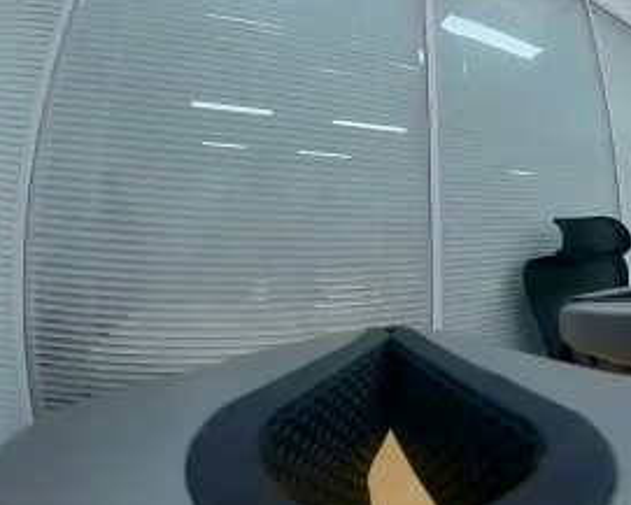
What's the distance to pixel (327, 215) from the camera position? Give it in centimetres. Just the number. 93.3
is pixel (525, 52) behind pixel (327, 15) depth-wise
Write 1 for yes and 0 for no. 1
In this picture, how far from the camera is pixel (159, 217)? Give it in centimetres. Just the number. 84.3
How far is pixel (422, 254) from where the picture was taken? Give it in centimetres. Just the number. 100.0
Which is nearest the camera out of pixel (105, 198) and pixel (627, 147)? pixel (105, 198)
